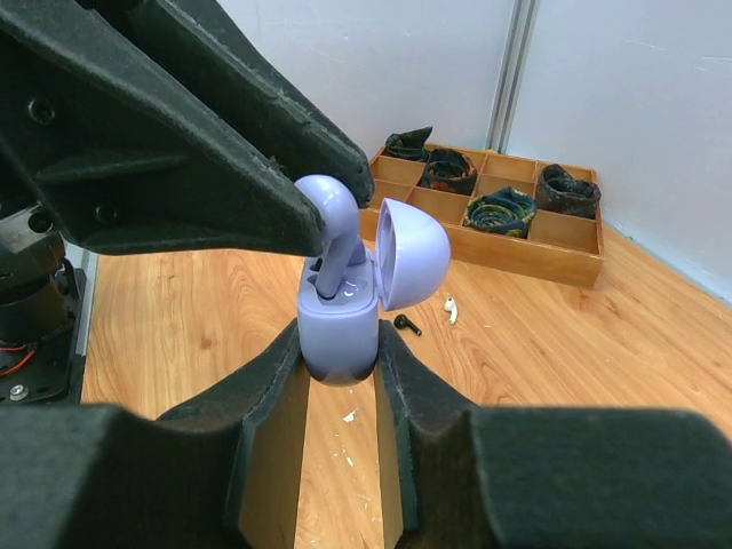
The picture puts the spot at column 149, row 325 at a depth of 48 cm.
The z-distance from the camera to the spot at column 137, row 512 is 4 cm.
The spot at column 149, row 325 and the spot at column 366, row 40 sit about 54 cm from each other.
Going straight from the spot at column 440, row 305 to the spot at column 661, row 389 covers 23 cm.
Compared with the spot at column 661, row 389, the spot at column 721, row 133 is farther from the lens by 10 cm.
